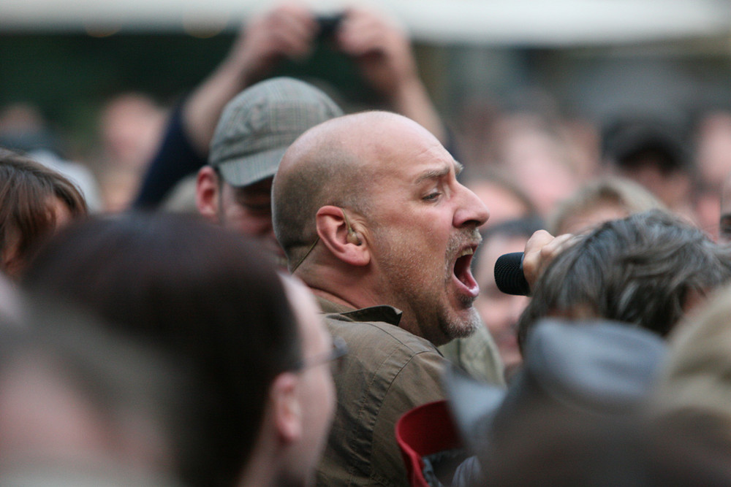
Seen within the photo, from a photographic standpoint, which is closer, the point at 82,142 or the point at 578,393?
the point at 578,393

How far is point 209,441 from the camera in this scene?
2342mm

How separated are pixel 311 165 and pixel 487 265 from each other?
301cm

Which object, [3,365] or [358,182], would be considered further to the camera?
[358,182]

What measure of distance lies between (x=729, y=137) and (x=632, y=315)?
14.4 metres

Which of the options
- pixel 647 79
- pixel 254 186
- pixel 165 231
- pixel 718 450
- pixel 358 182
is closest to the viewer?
pixel 718 450

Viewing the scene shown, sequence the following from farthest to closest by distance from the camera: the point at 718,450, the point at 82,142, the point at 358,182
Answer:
1. the point at 82,142
2. the point at 358,182
3. the point at 718,450

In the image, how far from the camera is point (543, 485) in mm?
2072

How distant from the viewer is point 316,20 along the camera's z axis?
7.39 metres

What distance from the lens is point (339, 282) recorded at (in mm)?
4773

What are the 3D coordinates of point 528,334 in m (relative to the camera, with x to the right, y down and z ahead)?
(0.34, 0.19, 3.38)

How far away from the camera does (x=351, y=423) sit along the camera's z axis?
3896 mm

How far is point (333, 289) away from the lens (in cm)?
479

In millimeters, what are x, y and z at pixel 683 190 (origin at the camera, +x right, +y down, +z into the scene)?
(2000, -331, 10320)

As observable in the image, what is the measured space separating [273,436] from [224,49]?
1670 centimetres

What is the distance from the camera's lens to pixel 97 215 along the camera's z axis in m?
2.61

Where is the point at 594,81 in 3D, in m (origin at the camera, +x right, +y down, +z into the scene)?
(3.94, -2.79, 28.27)

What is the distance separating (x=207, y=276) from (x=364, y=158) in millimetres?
2361

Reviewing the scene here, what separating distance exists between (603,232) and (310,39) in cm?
408

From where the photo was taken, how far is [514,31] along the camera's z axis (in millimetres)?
24672

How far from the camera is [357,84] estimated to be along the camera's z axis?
18.9 metres

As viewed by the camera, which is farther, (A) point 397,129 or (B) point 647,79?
(B) point 647,79

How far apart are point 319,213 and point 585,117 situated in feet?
74.7
